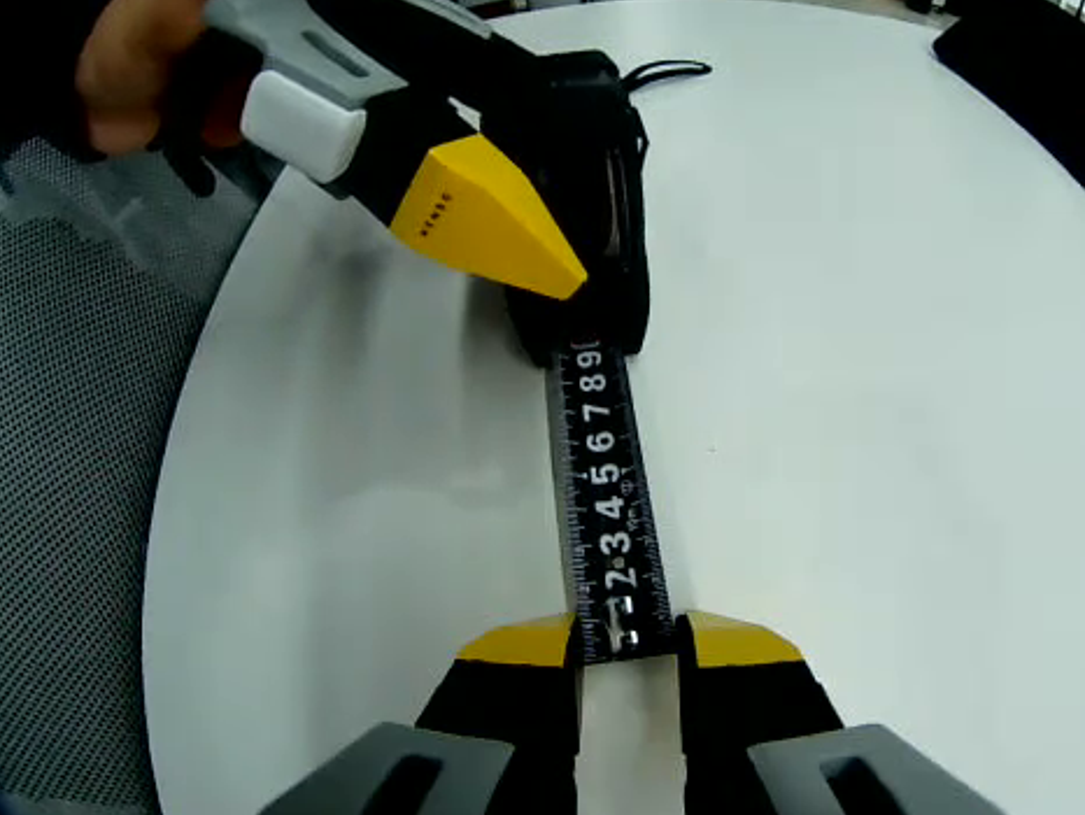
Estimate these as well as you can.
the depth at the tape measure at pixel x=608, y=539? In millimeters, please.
Looks like 123 mm.
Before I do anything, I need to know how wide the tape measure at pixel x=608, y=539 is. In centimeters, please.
About 2.3 cm, judging by the image.
